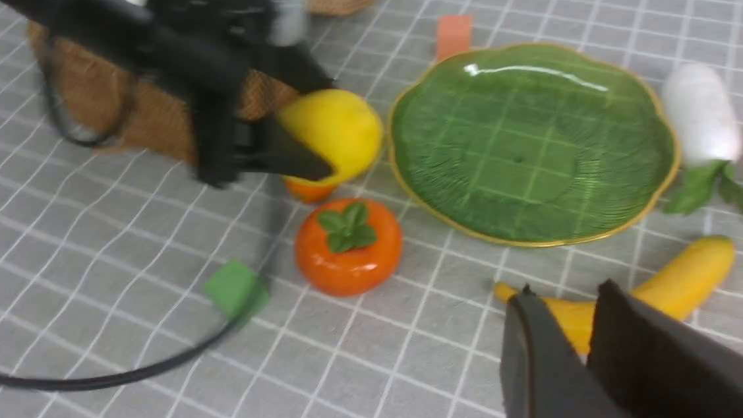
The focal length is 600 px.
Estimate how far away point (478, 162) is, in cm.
57.1
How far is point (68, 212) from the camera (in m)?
0.595
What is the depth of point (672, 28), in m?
0.660
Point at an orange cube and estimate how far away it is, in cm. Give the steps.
Pixel: (453, 34)
Edges: (436, 37), (470, 38)
Apparent span = √((470 − 436)² + (38 − 37)²) = 34 px
Physical span ≈ 3.6 cm
Depth = focal length × physical span ÷ apparent span = 600 × 3.6 ÷ 34 = 63.5 cm
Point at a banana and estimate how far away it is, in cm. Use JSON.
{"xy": [678, 278], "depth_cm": 43.7}
